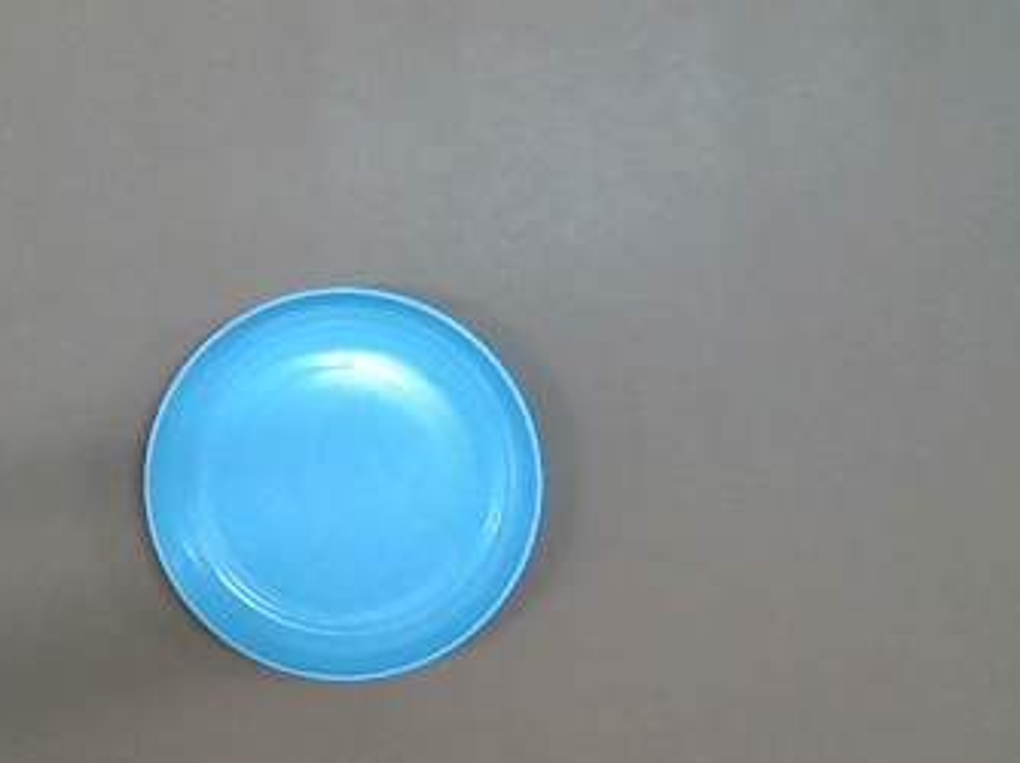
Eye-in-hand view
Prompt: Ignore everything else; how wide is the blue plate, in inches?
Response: 7.8 in.

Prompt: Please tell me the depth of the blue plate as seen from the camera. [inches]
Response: 24.0 in.

